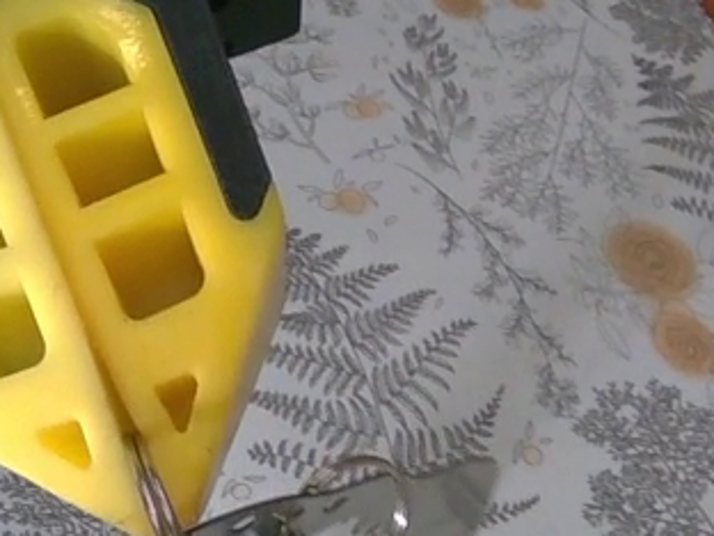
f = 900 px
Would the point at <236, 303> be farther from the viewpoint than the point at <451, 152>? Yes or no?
no

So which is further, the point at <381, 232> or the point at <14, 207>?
point at <381, 232>

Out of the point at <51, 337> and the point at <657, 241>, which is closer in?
point at <51, 337>

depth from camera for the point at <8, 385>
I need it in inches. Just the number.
3.6

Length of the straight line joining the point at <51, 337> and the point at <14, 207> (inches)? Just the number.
0.6

